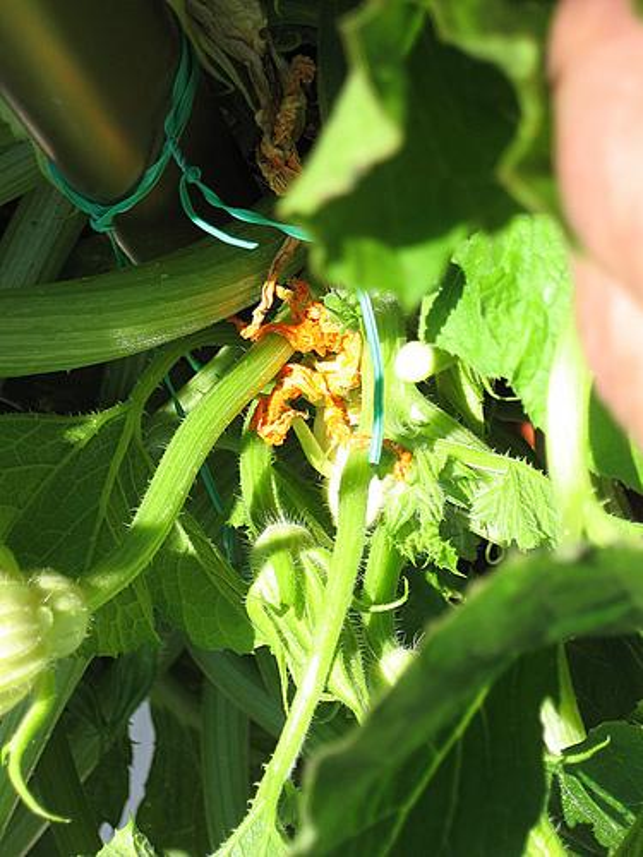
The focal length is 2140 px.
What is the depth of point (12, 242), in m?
0.959
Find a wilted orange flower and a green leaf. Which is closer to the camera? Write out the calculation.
Wilted orange flower: at (311, 372), depth ≈ 82.4 cm
Green leaf: at (508, 305), depth ≈ 71.9 cm
Compare the depths: 71.9 < 82.4
Closer to the camera: green leaf
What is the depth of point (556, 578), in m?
0.504
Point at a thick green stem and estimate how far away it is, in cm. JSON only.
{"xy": [324, 629], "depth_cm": 75.6}
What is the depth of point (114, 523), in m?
0.860
